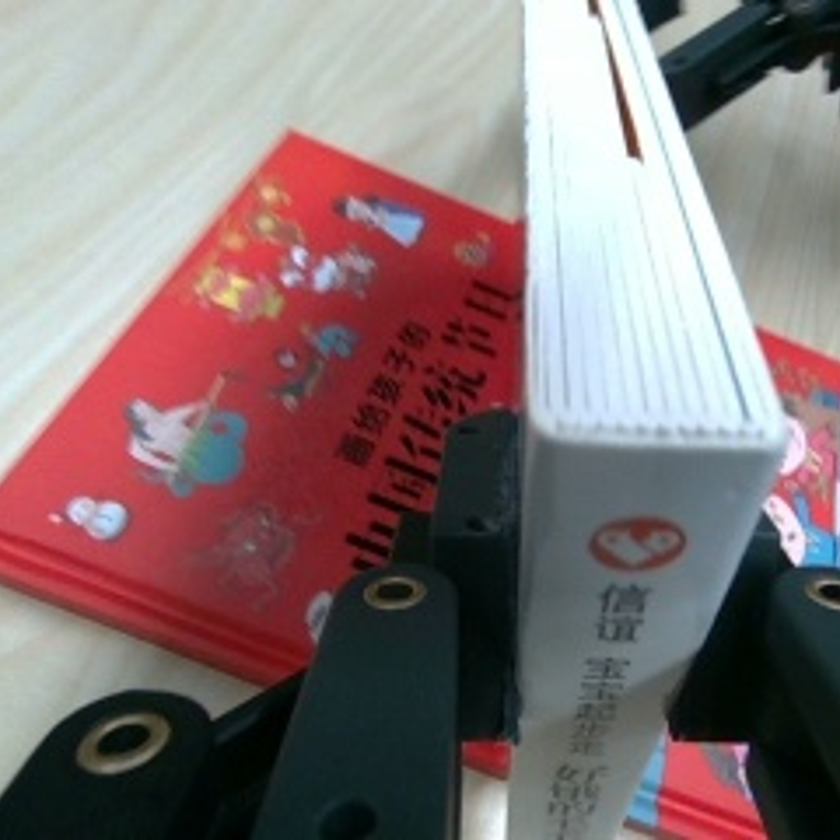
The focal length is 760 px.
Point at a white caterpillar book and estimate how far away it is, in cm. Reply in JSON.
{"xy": [656, 425], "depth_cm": 5.3}
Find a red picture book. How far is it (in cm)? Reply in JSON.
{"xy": [218, 481], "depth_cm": 19.6}
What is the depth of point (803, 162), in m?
0.365
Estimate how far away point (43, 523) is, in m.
0.179
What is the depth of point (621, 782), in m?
0.089
